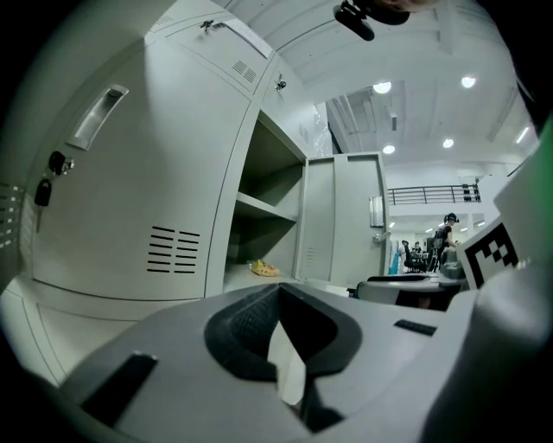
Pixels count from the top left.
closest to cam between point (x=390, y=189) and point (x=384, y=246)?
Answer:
Point (x=384, y=246).
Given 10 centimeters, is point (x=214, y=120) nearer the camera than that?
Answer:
No.
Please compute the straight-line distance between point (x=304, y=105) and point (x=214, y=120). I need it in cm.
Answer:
50.0 centimeters.
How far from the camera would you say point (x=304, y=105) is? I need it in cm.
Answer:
46.9 centimeters.
